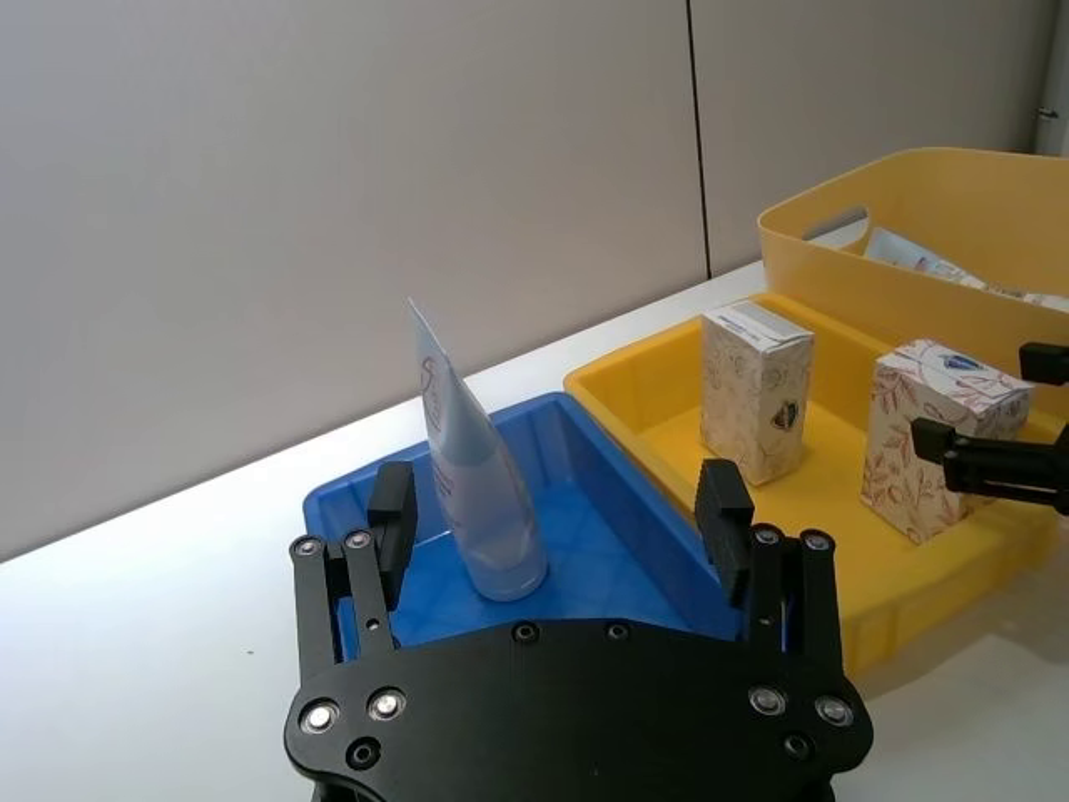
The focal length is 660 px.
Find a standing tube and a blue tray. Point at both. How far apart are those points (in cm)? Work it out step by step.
Standing tube: pixel (471, 488), depth: about 32.0 cm
Blue tray: pixel (593, 485), depth: about 40.8 cm
Offset across the image: about 6.8 cm
Depth offset = 40.8 - 32.0 = 8.8 cm
Distance = sqrt(offset across the image^2 + depth offset^2) = sqrt(6.8^2 + 8.8^2) = 11.1 cm
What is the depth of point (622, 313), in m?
0.649
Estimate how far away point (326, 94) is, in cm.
43.8
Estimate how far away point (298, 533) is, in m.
0.460
